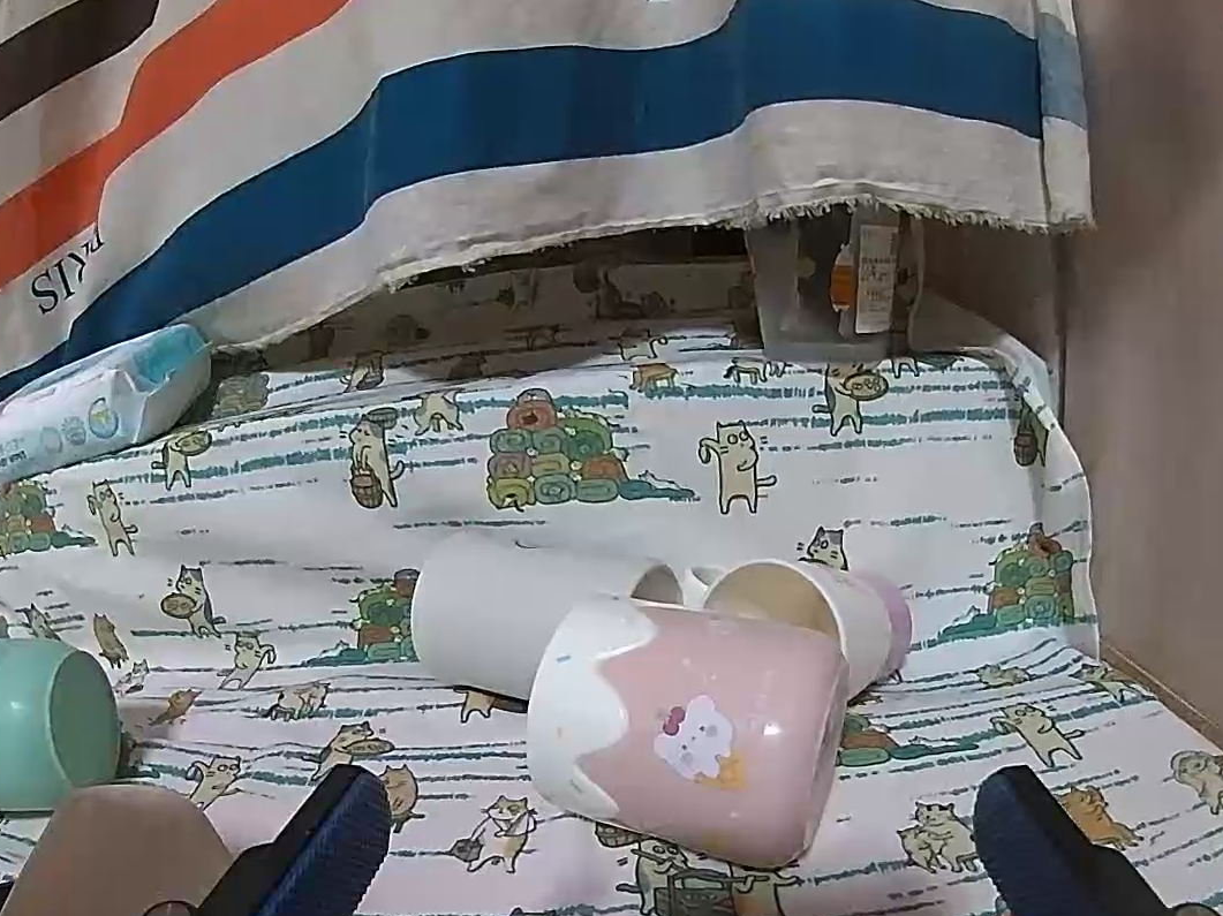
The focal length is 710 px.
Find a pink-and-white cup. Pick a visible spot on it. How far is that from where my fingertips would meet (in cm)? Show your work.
Where the fingertips would meet: at (689, 760), depth: about 12.9 cm
Pink-and-white cup: at (686, 726), depth: about 20.6 cm
Ahead = object depth - fingertip depth = 20.6 - 12.9 = 7.7 cm
Right of the fingertips: about 0.0 cm
Down from the fingertips: about 1.1 cm
Distance = sqrt(ahead^2 + right^2 + down^2) = sqrt(7.7^2 + 0.0^2 + 1.1^2) = 7.8 cm
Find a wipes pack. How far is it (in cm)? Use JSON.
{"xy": [116, 399], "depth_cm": 32.2}
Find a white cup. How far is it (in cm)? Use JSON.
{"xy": [488, 606], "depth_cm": 31.2}
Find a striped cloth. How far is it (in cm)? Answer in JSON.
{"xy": [232, 60], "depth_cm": 28.6}
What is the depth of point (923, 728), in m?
0.311
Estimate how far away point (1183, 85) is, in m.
0.221
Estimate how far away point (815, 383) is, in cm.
37.7
